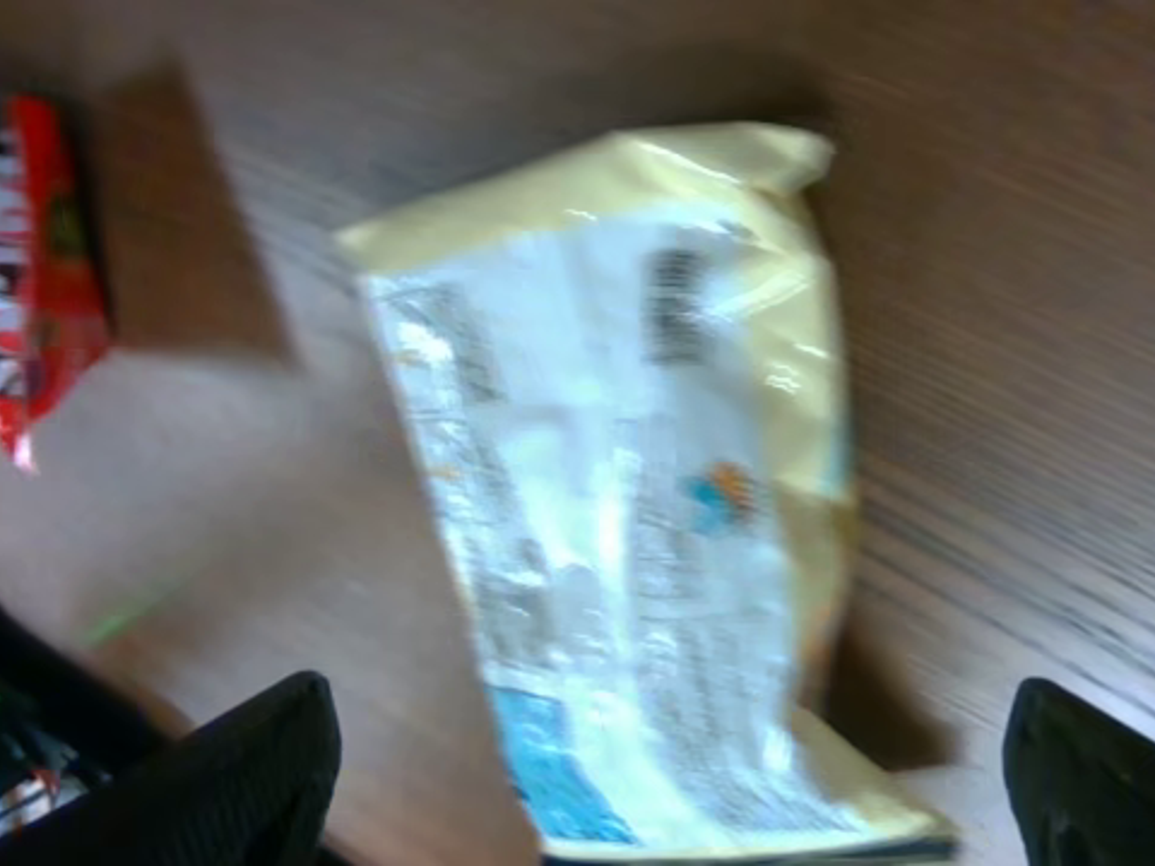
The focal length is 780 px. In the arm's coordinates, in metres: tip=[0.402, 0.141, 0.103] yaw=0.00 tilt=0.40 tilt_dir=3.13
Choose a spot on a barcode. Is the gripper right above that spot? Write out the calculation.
Barcode: pixel (679, 340)
Going straight down, the gripper lands at: (831, 432)
Gap right in the picture ~ -0.032 m
Gap up in the picture ~ 0.021 m
Picture right, in the arm's axes = (cos(yaw), sin(yaw)) = (cos(0.00), sin(0.00)) = (1.000, 0.000)
Picture up, in the arm's axes = (-sin(yaw), cos(yaw)) = (0.000, 1.000)
Move = gap right * picture right + gap up * picture up = -0.032 * (1.000, 0.000) + 0.021 * (0.000, 1.000) = (-0.032, 0.021) m
Target = tip + move = (0.402, 0.141) + (-0.032, 0.021) = (0.370, 0.162) m
Length of the move = sqrt((-0.032)**2 + 0.021**2) = 0.038 m
Lined up (within 0.02 m)? 0.038 >= 0.02, so no
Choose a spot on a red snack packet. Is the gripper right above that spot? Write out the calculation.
Red snack packet: pixel (6, 301)
Going straight down, the gripper lands at: (831, 432)
Gap right in the picture ~ -0.262 m
Gap up in the picture ~ 0.006 m
Picture right, in the arm's axes = (cos(yaw), sin(yaw)) = (cos(0.00), sin(0.00)) = (1.000, 0.000)
Picture up, in the arm's axes = (-sin(yaw), cos(yaw)) = (0.000, 1.000)
Move = gap right * picture right + gap up * picture up = -0.262 * (1.000, 0.000) + 0.006 * (0.000, 1.000) = (-0.262, 0.006) m
Target = tip + move = (0.402, 0.141) + (-0.262, 0.006) = (0.140, 0.147) m
Length of the move = sqrt((-0.262)**2 + 0.006**2) = 0.262 m
Lined up (within 0.02 m)? 0.262 >= 0.02, so no
